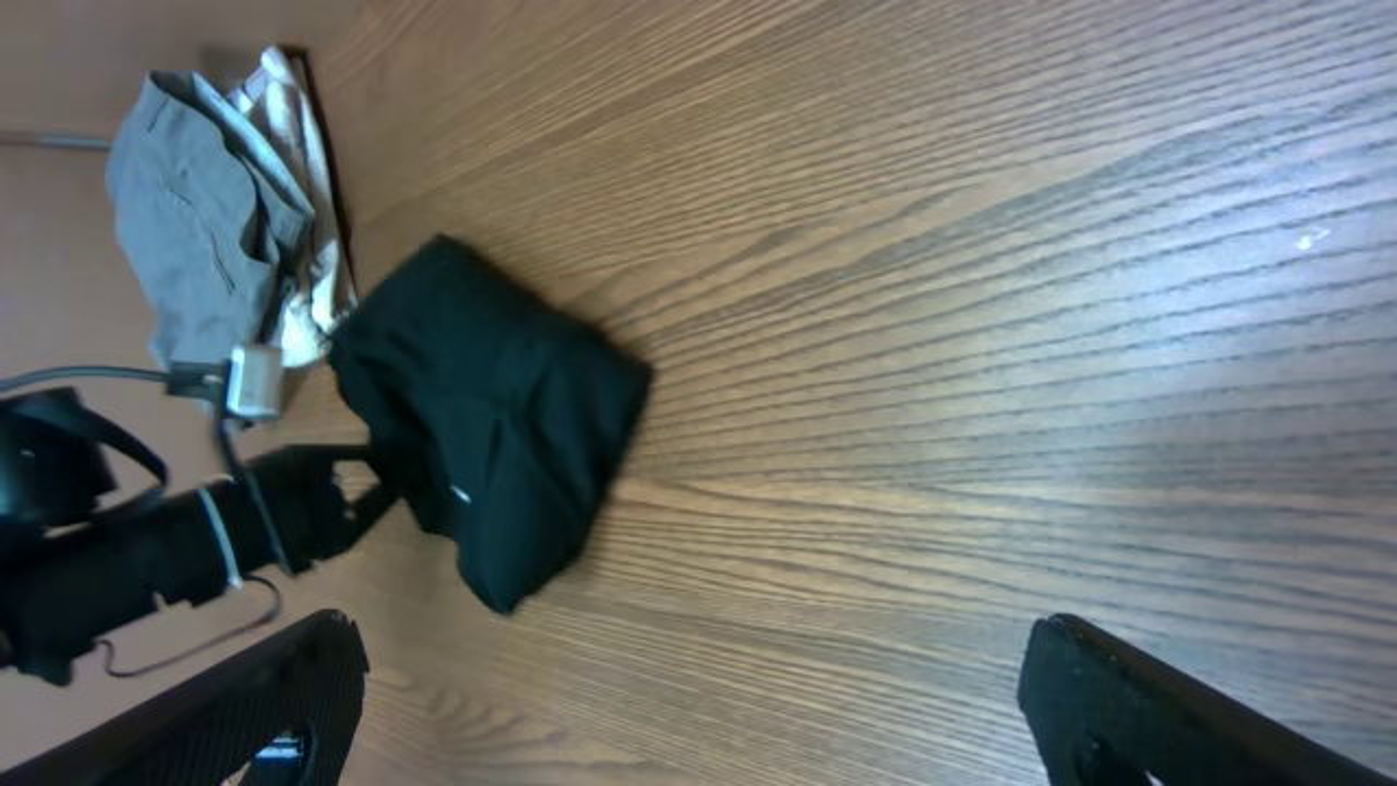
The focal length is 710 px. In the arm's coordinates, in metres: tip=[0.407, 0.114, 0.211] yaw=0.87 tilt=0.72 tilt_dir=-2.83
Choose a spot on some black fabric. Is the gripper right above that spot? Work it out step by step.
Black fabric: at (492, 391)
Spot straight below the gripper: (1038, 451)
Error right in the picture ≈ -0.282 m
Error up in the picture ≈ 0.012 m
Picture right, in the arm's axes = (cos(yaw), sin(yaw)) = (cos(0.87), sin(0.87)) = (0.645, 0.764)
Picture up, in the arm's axes = (-sin(yaw), cos(yaw)) = (-0.764, 0.645)
Move = error right · picture right + error up · picture up = -0.282 · (0.645, 0.764) + 0.012 · (-0.764, 0.645) = (-0.191, -0.208) m
Goal = tip + move = (0.407, 0.114) + (-0.191, -0.208) = (0.216, -0.094) m
Distance to move = √((-0.191)² + (-0.208)²) = 0.282 m
Lined up (within 0.02 m)? 0.282 ≥ 0.02, so no
